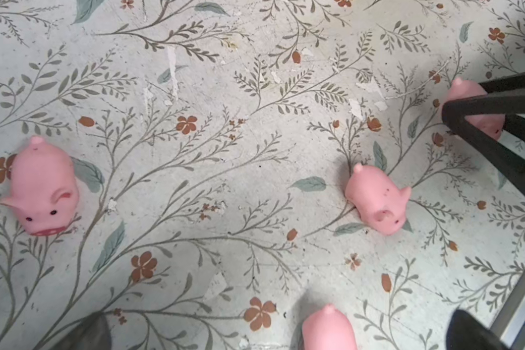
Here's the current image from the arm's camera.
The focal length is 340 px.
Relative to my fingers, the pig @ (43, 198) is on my left.
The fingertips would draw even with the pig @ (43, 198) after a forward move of 8.5 centimetres.
